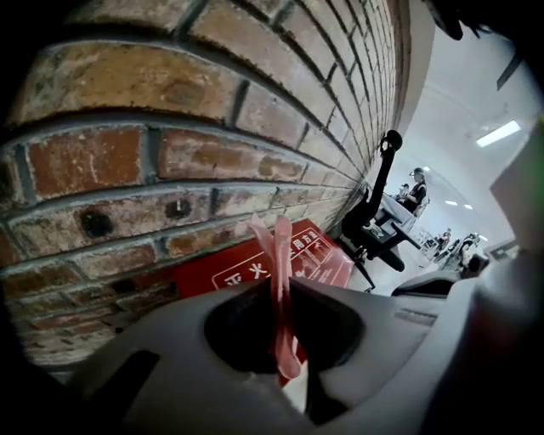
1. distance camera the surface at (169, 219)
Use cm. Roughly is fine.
It's 12 cm away.
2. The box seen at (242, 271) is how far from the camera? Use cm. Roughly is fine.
Maybe 17 cm.
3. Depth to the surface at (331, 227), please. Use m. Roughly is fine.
Roughly 1.36 m.
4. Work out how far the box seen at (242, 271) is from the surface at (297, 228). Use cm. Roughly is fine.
My estimate is 19 cm.
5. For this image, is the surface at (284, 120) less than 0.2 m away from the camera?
yep
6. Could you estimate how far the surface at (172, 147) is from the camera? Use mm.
I'd estimate 83 mm.
